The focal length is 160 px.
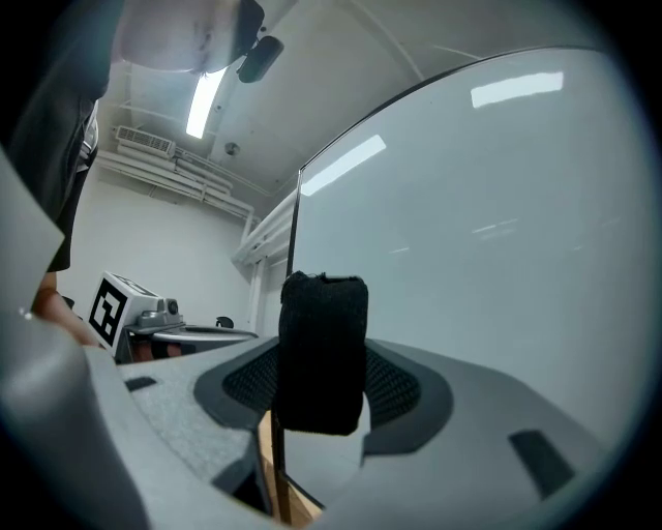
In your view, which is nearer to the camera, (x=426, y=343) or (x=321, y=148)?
(x=426, y=343)

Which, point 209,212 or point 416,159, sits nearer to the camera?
point 416,159

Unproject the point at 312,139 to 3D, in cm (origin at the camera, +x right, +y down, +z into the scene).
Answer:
(-20.1, -161.7, 173.2)

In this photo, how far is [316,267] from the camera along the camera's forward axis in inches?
12.26

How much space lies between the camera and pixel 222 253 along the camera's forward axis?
90.69 inches

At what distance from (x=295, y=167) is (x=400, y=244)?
2.494 metres

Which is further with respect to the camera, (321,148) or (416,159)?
(321,148)

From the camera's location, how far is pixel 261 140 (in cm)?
172.1

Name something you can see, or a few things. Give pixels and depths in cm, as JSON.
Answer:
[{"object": "pale whiteboard", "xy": [467, 228], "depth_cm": 14.5}, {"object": "black-felted eraser", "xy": [323, 353], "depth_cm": 8.8}]

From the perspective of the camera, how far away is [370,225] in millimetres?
245

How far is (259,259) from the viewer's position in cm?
221.0

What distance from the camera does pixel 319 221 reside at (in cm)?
34.6

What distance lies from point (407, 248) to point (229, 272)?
274.4cm

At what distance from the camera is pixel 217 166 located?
1.927 m

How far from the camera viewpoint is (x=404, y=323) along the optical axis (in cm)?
17.3

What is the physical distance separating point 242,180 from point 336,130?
1.671 m

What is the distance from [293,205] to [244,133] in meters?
1.646

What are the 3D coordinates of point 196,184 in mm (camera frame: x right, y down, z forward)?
(-1903, -1121, 1710)
